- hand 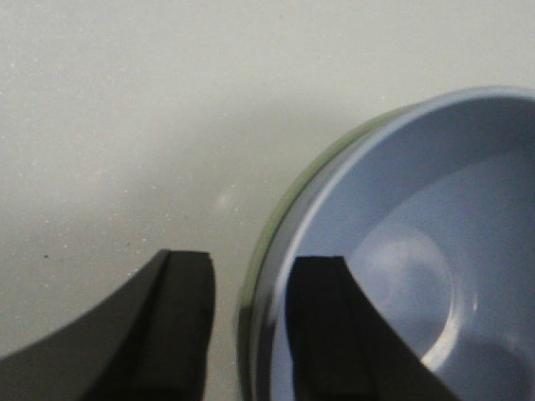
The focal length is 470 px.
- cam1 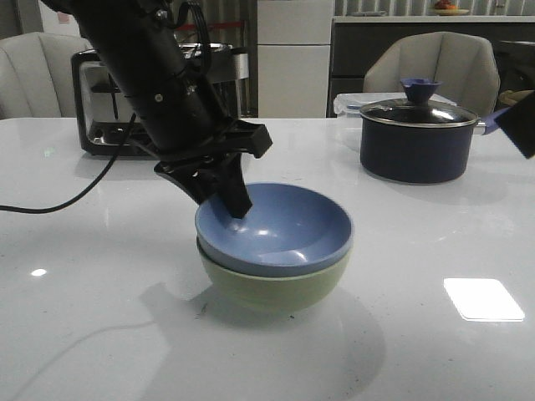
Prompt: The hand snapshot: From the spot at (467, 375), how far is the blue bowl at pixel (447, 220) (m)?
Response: Around 0.06 metres.

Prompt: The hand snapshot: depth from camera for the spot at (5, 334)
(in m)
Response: Around 0.16 metres.

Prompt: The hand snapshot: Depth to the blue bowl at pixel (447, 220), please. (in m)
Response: Around 0.18 metres.

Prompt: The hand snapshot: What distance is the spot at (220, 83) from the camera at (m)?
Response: Around 0.17 metres.

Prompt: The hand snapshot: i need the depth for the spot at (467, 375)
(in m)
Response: Around 0.18 metres.

